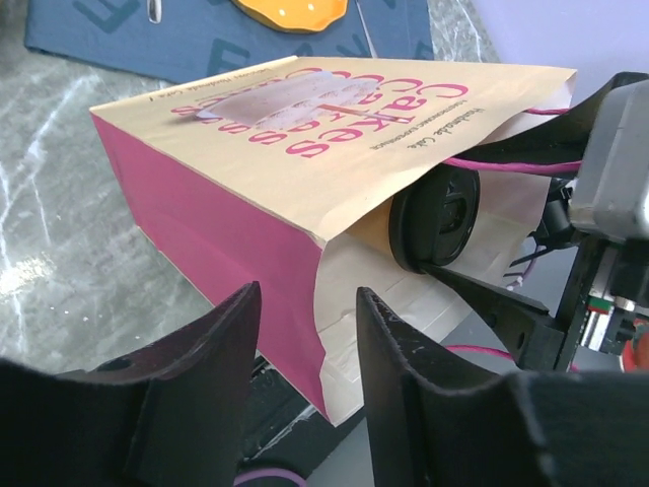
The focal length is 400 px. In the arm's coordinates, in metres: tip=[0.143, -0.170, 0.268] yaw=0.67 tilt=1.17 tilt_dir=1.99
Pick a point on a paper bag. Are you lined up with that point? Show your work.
Paper bag: pixel (248, 169)
Going straight down, the gripper lands at: (306, 293)
Offset right in the picture ≈ -0.021 m
Offset up in the picture ≈ 0.051 m
Picture right, in the arm's axes = (cos(yaw), sin(yaw)) = (cos(0.67), sin(0.67)) = (0.784, 0.621)
Picture up, in the arm's axes = (-sin(yaw), cos(yaw)) = (-0.621, 0.784)
Move = offset right × picture right + offset up × picture up = -0.021 × (0.784, 0.621) + 0.051 × (-0.621, 0.784) = (-0.048, 0.027) m
New position = tip + move = (0.143, -0.170) + (-0.048, 0.027) = (0.095, -0.143) m
Distance to move = √((-0.048)² + 0.027²) = 0.055 m
Lined up (within 0.02 m)? 0.055 ≥ 0.02, so no
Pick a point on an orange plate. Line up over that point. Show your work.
Orange plate: pixel (289, 15)
Going straight down, the gripper lands at: (306, 293)
Offset right in the picture ≈ 0.094 m (measured parallel to the ground, though from here the point appears left of the landing spot)
Offset up in the picture ≈ 0.360 m
Picture right, in the arm's axes = (cos(yaw), sin(yaw)) = (cos(0.67), sin(0.67)) = (0.784, 0.621)
Picture up, in the arm's axes = (-sin(yaw), cos(yaw)) = (-0.621, 0.784)
Move = offset right × picture right + offset up × picture up = 0.094 × (0.784, 0.621) + 0.360 × (-0.621, 0.784) = (-0.150, 0.341) m
New position = tip + move = (0.143, -0.170) + (-0.150, 0.341) = (-0.007, 0.171) m
Distance to move = √((-0.150)² + 0.341²) = 0.373 m
Lined up already (within 0.02 m)? 0.373 ≥ 0.02, so no
